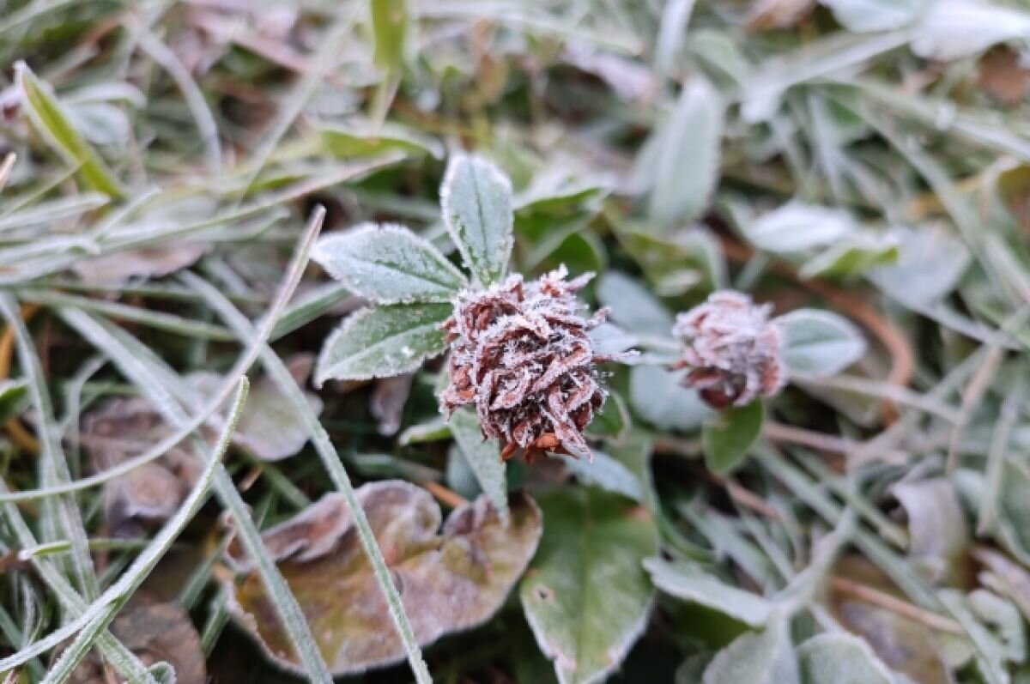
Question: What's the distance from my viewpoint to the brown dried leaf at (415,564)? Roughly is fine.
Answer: 152mm.

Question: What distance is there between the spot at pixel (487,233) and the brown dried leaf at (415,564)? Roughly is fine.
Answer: 44mm.

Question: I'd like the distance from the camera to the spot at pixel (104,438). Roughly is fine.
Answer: 160mm.

